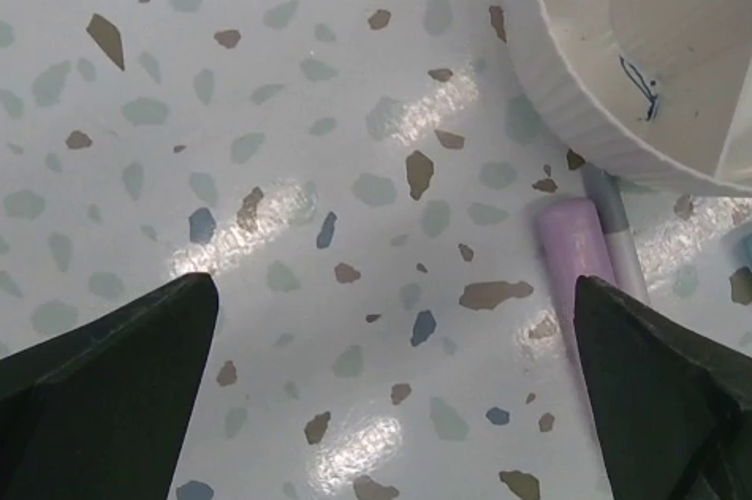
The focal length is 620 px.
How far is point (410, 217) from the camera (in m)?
0.263
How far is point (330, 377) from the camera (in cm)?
26.1
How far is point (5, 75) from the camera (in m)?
0.264
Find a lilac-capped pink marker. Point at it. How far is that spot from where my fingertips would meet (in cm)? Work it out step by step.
Where the fingertips would meet: pixel (392, 285), depth ≈ 14.8 cm
Lilac-capped pink marker: pixel (569, 227), depth ≈ 25.6 cm
Forward = object depth − fingertip depth = 25.6 − 14.8 = 10.8 cm
Right of the fingertips ≈ 6.7 cm
Down from the fingertips ≈ -0.7 cm
Distance = √(forward² + right² + down²) = √(10.8² + 6.7² + (-0.7)²) = 12.7 cm
